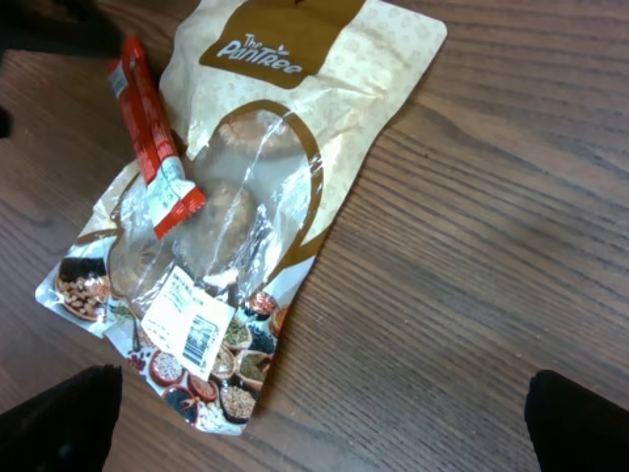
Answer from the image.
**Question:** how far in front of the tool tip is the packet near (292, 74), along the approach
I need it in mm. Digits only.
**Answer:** 139

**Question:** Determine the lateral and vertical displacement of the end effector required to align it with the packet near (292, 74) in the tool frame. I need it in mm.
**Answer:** left 16 / up 57

